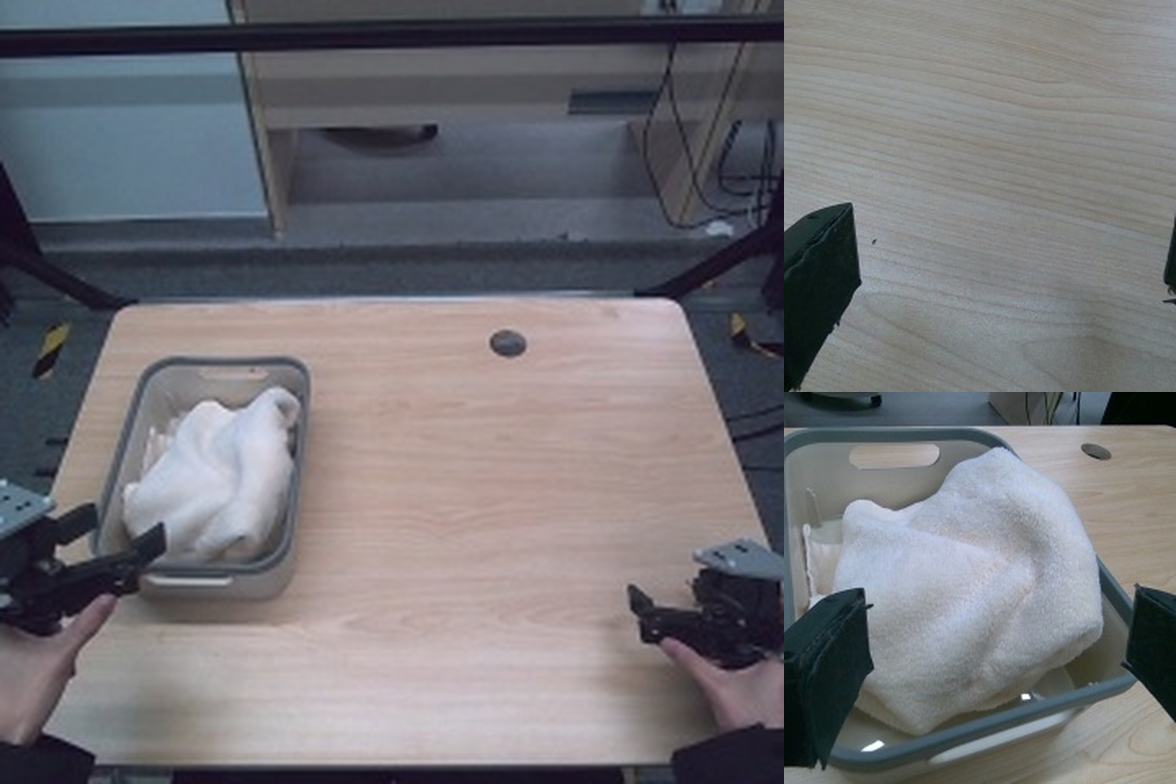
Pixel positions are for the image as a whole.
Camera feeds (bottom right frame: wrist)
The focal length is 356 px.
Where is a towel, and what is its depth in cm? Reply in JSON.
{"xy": [984, 580], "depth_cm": 20.6}
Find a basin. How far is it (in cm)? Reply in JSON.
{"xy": [784, 515], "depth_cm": 21.8}
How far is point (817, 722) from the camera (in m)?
0.07
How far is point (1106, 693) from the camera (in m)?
0.18
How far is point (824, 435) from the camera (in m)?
0.29
